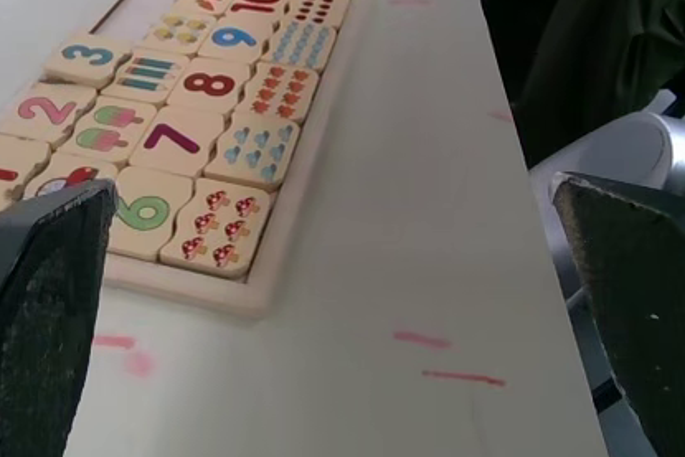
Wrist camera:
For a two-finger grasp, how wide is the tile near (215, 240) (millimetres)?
28 mm
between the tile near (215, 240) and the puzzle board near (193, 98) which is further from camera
The puzzle board
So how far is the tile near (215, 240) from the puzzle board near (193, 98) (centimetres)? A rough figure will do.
7 cm
